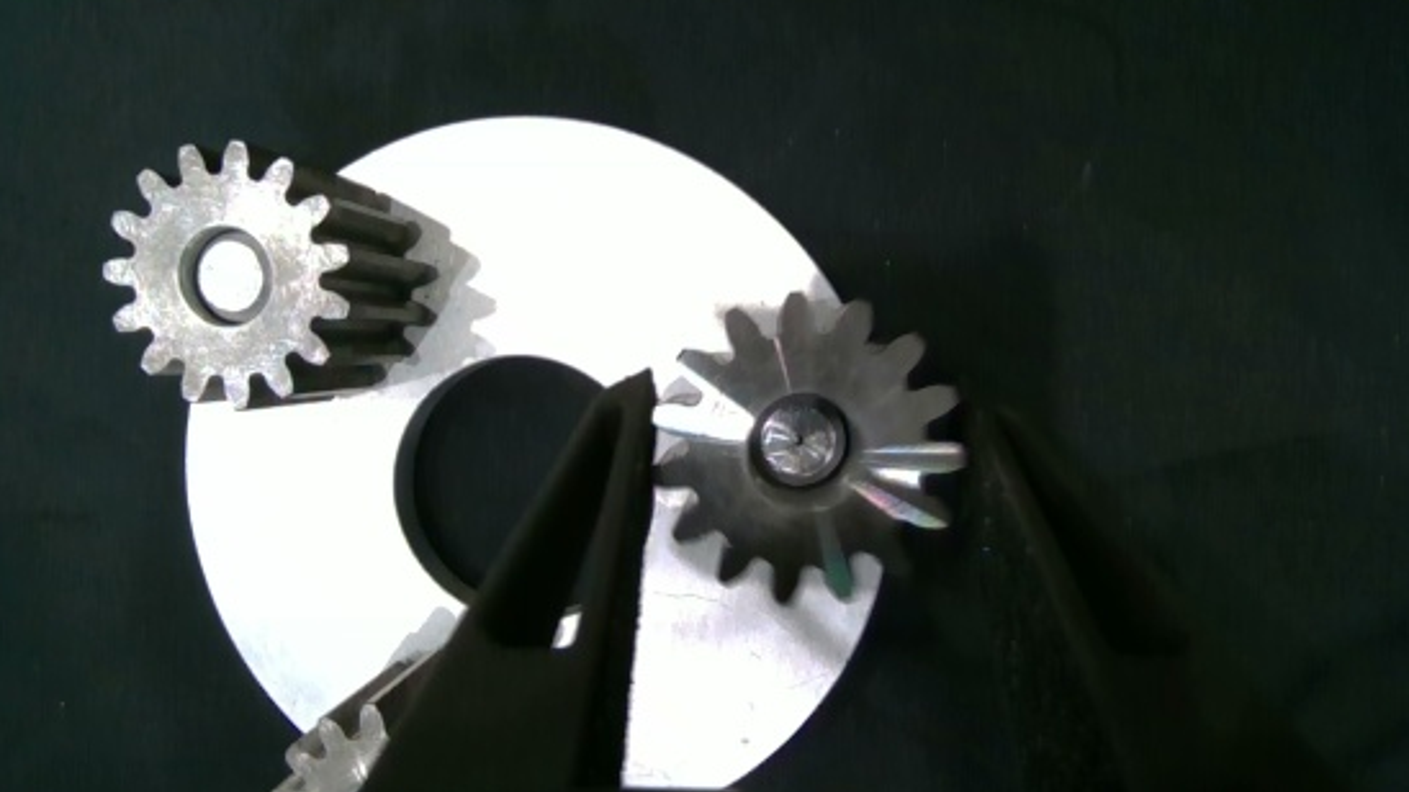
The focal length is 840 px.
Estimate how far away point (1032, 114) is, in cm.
15.1
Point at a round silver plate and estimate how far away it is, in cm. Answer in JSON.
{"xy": [615, 243], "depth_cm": 15.4}
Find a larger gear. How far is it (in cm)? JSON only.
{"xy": [803, 461], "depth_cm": 12.3}
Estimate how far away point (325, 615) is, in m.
0.17
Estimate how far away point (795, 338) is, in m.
0.12
